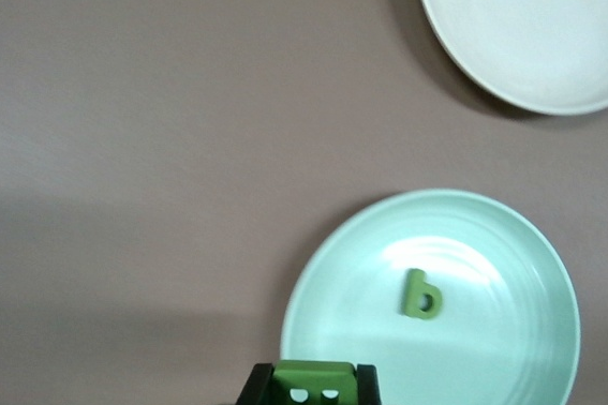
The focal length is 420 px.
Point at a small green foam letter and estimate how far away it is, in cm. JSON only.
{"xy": [420, 295], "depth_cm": 27.6}
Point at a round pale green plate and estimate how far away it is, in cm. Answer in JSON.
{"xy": [490, 364], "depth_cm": 29.0}
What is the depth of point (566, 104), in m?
0.287
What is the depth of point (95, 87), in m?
0.244
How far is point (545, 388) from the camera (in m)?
0.286
